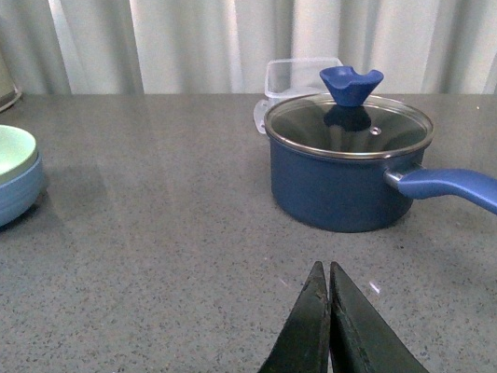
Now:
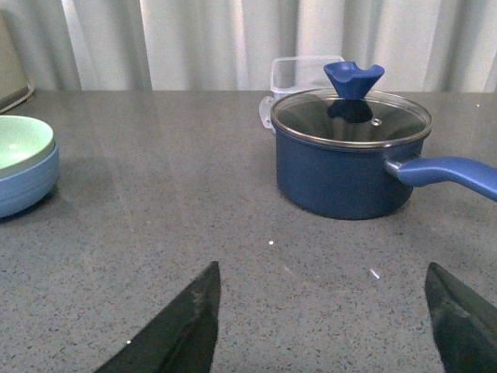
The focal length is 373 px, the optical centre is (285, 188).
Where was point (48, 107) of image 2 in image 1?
[37, 112]
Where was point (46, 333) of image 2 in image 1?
[23, 364]
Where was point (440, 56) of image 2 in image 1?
[439, 57]
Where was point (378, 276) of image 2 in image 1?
[378, 295]
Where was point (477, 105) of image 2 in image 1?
[477, 108]
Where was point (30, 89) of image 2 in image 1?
[17, 94]
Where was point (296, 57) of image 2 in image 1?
[291, 59]
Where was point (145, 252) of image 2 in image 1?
[133, 270]
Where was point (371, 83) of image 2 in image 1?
[370, 89]
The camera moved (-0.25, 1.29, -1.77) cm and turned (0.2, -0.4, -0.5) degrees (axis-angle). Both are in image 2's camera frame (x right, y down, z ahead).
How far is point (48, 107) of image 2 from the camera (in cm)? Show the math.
Match in image 1: (37, 112)
Lens distortion: small
Corrected for the turn = (37, 112) rotated by (-0.2, 0.4, 0.5) degrees = (42, 112)
Shift in x = 42 - 48 = -6 px, too small to triangulate
Depth ≈ 68.6 cm
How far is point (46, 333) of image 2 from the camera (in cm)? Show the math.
Match in image 1: (23, 364)
Lens distortion: small
Corrected for the turn = (23, 364) rotated by (-0.2, 0.4, 0.5) degrees = (25, 362)
Shift in y = 362 - 333 = 29 px
Pixels from centre = 362 - 188 = 174 px
Depth = (focal length · move down - pixels from centre · move ahead) / shift = (373 · 1.29 - 174 · (-1.77)) / 29 = (481.17 - (-307.98)) / 29 = 789.15 / 29 = 27.2 cm
